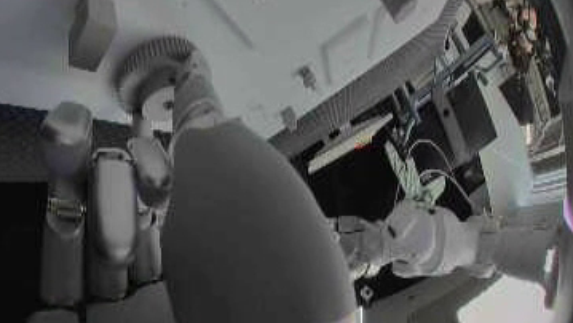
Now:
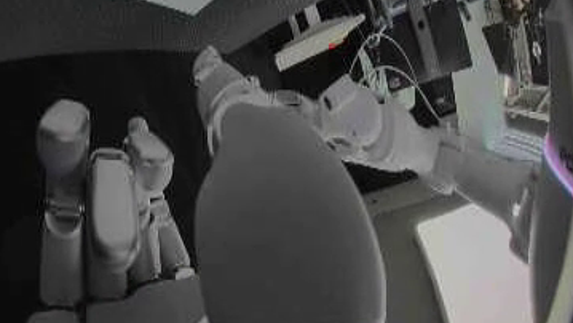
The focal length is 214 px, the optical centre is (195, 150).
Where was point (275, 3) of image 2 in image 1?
[320, 128]
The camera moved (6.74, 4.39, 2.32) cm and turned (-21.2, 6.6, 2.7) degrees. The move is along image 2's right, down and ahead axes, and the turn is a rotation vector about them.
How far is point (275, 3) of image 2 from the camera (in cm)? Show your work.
Match in image 1: (320, 128)
Lens distortion: too large to triangulate
Depth ≈ 46.7 cm
